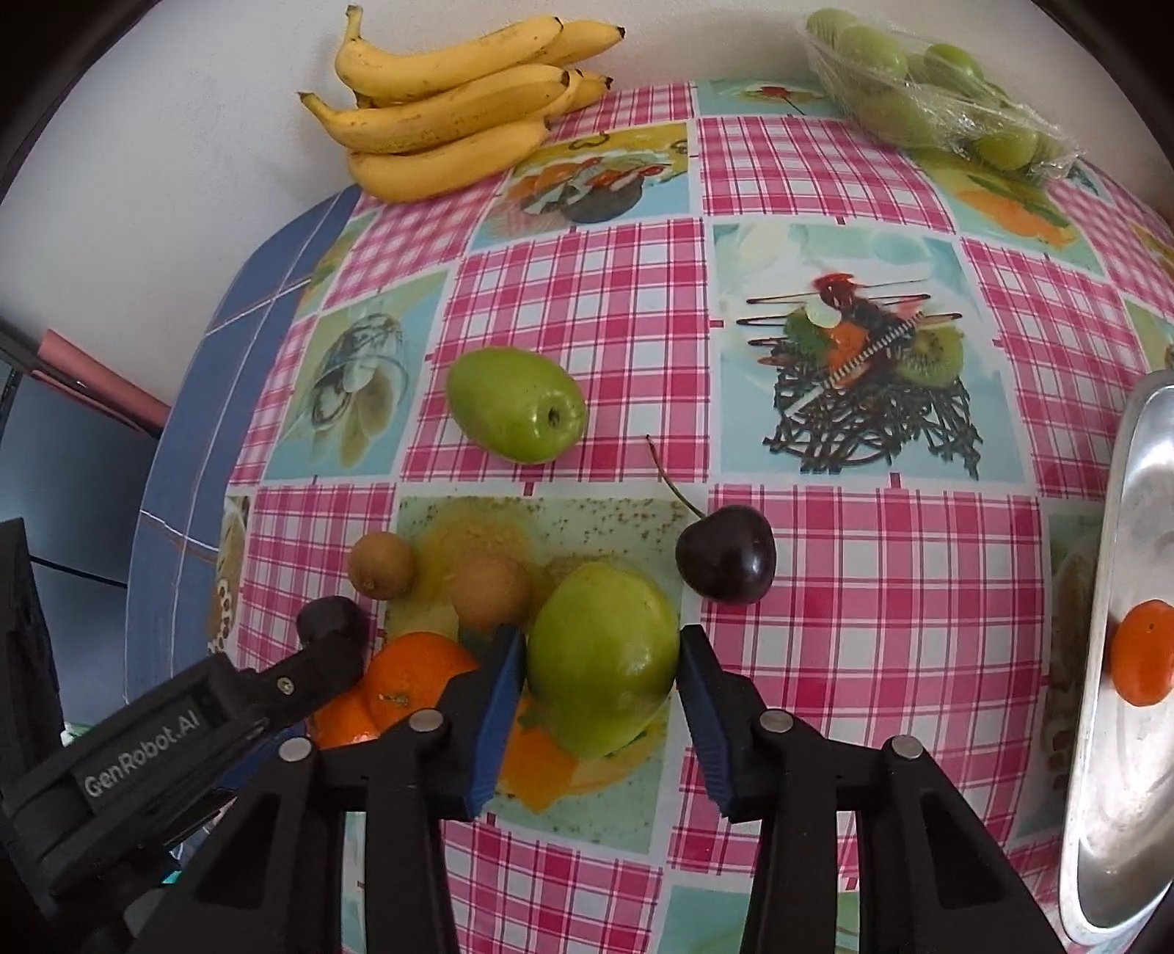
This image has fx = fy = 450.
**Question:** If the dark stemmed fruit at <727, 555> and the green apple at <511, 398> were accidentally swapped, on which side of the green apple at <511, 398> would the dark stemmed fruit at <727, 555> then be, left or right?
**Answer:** left

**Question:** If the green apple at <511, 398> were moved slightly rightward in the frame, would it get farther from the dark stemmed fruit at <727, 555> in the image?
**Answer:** no

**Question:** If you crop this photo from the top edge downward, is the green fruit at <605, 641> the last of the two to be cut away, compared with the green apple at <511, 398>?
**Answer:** yes

